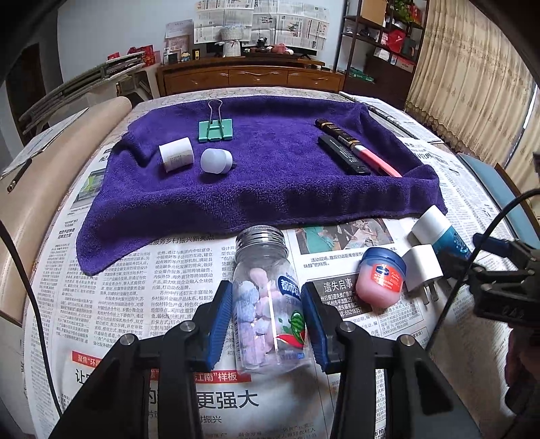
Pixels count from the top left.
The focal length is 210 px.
**Question:** How far off is the blue lid at (383, 254) from whoever took this picture (cm)?
**Answer:** 12.7 centimeters

**Question:** What's the depth of the purple towel at (263, 182) in this frame (cm)?
**Answer:** 13.5 centimeters

**Question:** The blue lid at (383, 254) from the silver screw lid at (260, 237), distance (cm)?
**Answer:** 8.6 centimeters

**Question:** Which is nearer to the camera, would you say: the white plug adapter at (422, 270) or pixel (133, 358)?
**Answer:** pixel (133, 358)

**Question:** Estimate how far from the lens pixel (417, 314) is. Give it in cm.
**Answer:** 12.0 centimeters

**Question:** For this image, determine the depth of the silver screw lid at (260, 237). Give it in cm.
**Answer:** 11.8 centimeters

